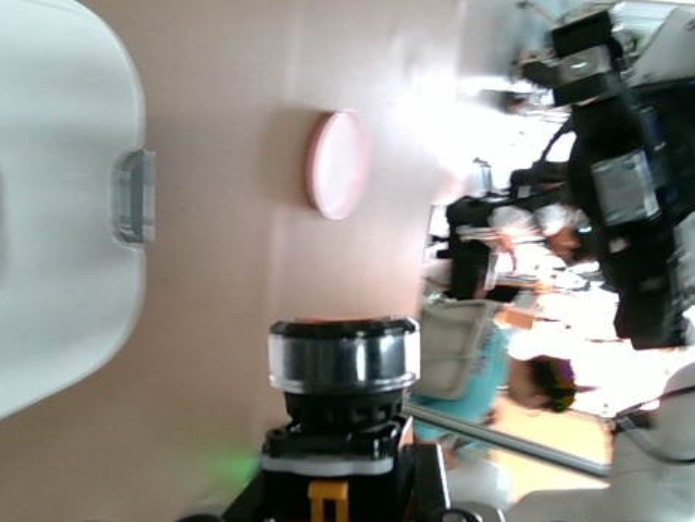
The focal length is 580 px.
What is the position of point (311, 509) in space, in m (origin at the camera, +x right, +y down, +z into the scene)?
(-0.008, 0.055, 0.129)

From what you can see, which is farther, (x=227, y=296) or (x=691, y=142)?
(x=227, y=296)

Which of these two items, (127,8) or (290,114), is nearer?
(127,8)

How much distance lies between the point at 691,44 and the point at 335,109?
0.690 m

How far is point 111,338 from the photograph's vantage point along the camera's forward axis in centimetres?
42.6

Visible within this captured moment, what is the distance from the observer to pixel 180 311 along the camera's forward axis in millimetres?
711

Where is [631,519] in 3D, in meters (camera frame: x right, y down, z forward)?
(0.279, 0.254, 0.546)

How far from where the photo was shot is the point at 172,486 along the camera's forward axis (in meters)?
0.774

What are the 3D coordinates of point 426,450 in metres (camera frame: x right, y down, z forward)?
(0.021, 0.051, 0.154)

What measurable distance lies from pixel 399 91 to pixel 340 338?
1118 mm

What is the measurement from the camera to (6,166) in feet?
1.075

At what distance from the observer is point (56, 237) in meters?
0.365

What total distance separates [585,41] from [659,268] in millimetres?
132

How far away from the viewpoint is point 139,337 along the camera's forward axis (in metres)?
0.660

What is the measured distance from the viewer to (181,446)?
2.533 feet

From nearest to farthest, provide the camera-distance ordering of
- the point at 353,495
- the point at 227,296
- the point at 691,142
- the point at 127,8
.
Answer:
1. the point at 353,495
2. the point at 691,142
3. the point at 127,8
4. the point at 227,296

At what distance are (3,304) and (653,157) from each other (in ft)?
1.216

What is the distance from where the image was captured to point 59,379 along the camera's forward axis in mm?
392

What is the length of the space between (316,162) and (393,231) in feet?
1.479

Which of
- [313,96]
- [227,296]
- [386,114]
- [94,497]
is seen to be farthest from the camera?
[386,114]

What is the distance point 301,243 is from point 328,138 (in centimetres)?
17.2

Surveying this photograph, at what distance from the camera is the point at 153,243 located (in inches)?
25.49

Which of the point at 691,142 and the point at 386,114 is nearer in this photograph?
the point at 691,142
